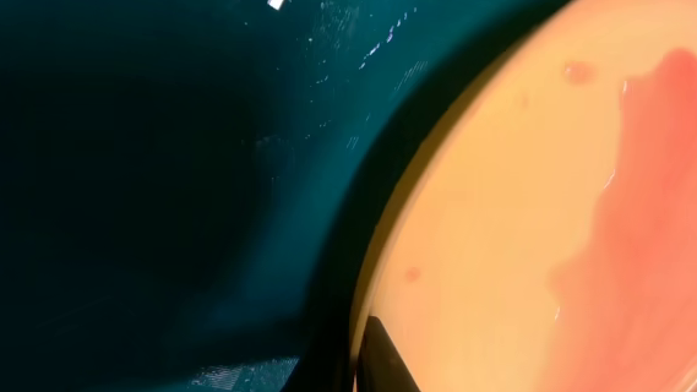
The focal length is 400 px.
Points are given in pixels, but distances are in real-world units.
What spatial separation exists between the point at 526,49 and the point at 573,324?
89 millimetres

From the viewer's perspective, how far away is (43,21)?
0.062m

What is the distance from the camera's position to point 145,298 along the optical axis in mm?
80

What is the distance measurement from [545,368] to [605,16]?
10.5cm

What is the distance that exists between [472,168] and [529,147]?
1.6 cm

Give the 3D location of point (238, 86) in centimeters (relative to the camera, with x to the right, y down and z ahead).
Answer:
(-2.0, -2.0, 7.2)

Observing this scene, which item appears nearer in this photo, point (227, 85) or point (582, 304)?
point (227, 85)

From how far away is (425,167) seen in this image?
90 mm

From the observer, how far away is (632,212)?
11.9 cm

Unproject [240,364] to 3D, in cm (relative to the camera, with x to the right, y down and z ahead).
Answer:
(-2.4, 3.8, 9.0)

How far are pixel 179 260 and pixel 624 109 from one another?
11.5cm

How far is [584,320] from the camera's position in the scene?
0.127 meters

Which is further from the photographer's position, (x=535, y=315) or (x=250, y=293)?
(x=535, y=315)

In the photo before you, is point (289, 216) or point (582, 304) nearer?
point (289, 216)

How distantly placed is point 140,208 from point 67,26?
0.032 meters

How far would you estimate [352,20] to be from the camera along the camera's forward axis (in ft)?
0.243

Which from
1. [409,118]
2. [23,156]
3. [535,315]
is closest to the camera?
[23,156]

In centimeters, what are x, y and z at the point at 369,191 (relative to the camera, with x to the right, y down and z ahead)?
(0.5, -0.1, 8.9)

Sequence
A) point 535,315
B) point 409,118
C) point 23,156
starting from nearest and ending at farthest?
point 23,156
point 409,118
point 535,315

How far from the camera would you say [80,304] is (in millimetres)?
77

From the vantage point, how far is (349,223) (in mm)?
89

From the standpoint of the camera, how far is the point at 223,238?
0.079 m

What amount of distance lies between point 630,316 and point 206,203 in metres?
0.143
